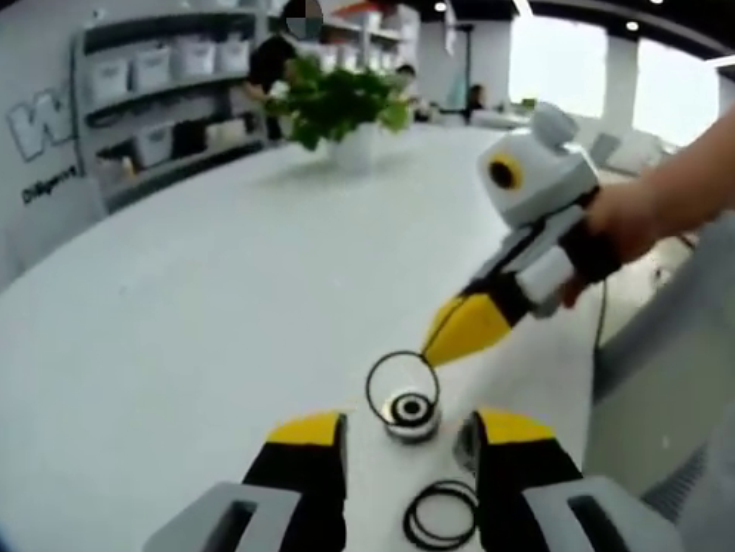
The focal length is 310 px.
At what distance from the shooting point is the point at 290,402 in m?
0.24

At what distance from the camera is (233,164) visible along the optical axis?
3.512ft

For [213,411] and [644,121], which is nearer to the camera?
[213,411]

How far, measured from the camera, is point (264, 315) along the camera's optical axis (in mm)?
330

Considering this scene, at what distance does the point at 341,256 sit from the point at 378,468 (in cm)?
29.2

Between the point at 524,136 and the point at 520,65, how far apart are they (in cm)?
508.5

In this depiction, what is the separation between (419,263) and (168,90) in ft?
7.31

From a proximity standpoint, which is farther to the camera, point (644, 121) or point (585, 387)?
point (644, 121)

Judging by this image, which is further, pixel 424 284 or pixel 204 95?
pixel 204 95

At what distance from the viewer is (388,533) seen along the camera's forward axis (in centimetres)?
14.5

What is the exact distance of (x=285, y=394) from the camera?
242 millimetres

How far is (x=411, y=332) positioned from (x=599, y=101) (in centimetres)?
517.5

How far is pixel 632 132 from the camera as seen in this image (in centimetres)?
310.2

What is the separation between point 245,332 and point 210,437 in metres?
0.12

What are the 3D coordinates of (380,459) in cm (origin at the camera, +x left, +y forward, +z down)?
(-0.5, 19.1, 12.7)

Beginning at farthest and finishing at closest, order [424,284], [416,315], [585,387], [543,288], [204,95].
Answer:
[204,95] → [424,284] → [416,315] → [585,387] → [543,288]

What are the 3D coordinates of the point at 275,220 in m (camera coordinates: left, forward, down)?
(0.171, 0.555, -0.100)

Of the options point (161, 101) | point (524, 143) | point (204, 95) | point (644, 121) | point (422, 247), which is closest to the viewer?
point (524, 143)

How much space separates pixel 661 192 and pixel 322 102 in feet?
2.31

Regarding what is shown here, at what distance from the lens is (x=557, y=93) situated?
11.461 ft

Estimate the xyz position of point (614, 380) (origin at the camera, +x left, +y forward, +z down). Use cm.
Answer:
(-22.9, 21.6, 10.2)

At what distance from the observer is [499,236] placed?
44.7 centimetres

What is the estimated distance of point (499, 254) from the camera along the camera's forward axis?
0.21m
